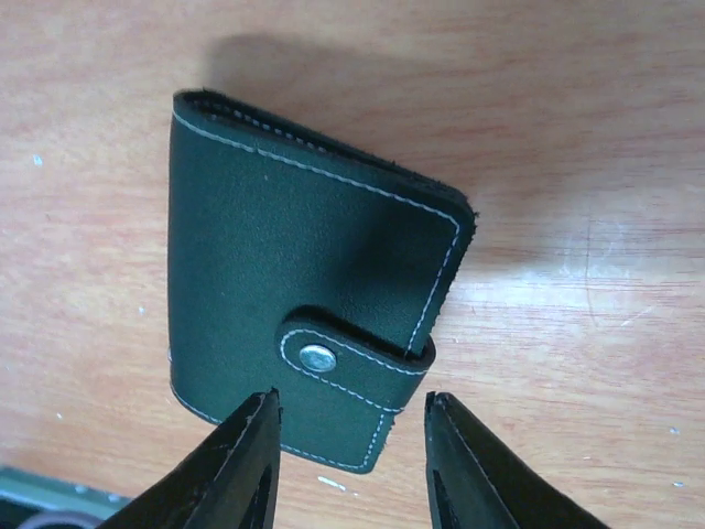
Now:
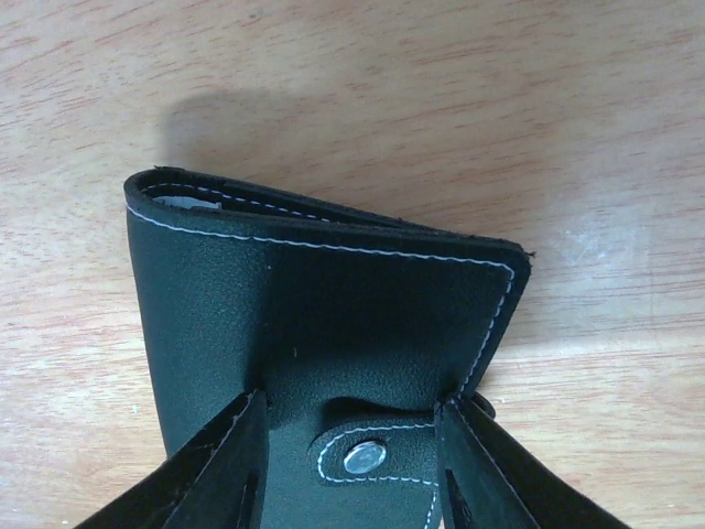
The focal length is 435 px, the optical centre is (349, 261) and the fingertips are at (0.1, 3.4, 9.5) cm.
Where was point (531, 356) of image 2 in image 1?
[483, 301]
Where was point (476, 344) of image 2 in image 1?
[426, 288]
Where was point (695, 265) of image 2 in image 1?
[626, 235]
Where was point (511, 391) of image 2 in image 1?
[464, 332]
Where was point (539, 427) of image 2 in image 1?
[484, 369]
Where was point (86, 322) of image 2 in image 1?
[114, 223]
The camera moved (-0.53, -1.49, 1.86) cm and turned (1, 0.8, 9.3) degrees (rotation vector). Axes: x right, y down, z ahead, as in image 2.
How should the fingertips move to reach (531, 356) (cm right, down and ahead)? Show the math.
In image 1: (483, 301)
Lens distortion: small
Corrected for the turn = (483, 301) rotated by (-1, -0.8, -9.3) degrees = (482, 287)
Disparity in y = 287 − 356 = -69 px
Pixels from centre = 287 − 261 = 26 px
Depth = (focal length × move down − pixels from centre × move ahead) ÷ disparity = (435 × (-1.49) − 26 × 1.86) ÷ (-69) = (-648.15 − 48.36) ÷ (-69) = -696.51 ÷ (-69) = 10.1 cm
Right of the camera = (x − centre x) × depth ÷ focal length = (531 − 349) × 10.1 ÷ 435 = 4.2 cm
Down from the camera = (y − centre y) × depth ÷ focal length = (356 − 261) × 10.1 ÷ 435 = 2.2 cm
From the fingertips = (right, down, depth) − fingertips = (4.2, 2.2, 10.1) − (0.1, 3.4, 9.5) = (4.1, -1.2, 0.6) cm
If I closed now, would that point be between the fingertips? maybe
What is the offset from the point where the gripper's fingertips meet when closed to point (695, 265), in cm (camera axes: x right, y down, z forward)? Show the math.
In image 1: (626, 235)
Lens distortion: small
Corrected for the turn = (626, 235) rotated by (-1, -0.8, -9.3) degrees = (610, 199)
Disparity in x = 610 − 695 = -85 px
Pixels from centre = 610 − 349 = 261 px
Depth = (focal length × move right − pixels from centre × move ahead) ÷ disparity = (435 × (-0.53) − 261 × 1.86) ÷ (-85) = (-230.55 − 485.46) ÷ (-85) = -716.01 ÷ (-85) = 8.4 cm
Right of the camera = (x − centre x) × depth ÷ focal length = (695 − 349) × 8.4 ÷ 435 = 6.7 cm
Down from the camera = (y − centre y) × depth ÷ focal length = (265 − 261) × 8.4 ÷ 435 = 0.1 cm
From the fingertips = (right, down, depth) − fingertips = (6.7, 0.1, 8.4) − (0.1, 3.4, 9.5) = (6.6, -3.3, -1.1) cm
If I closed now, would that point be between the fingertips? no
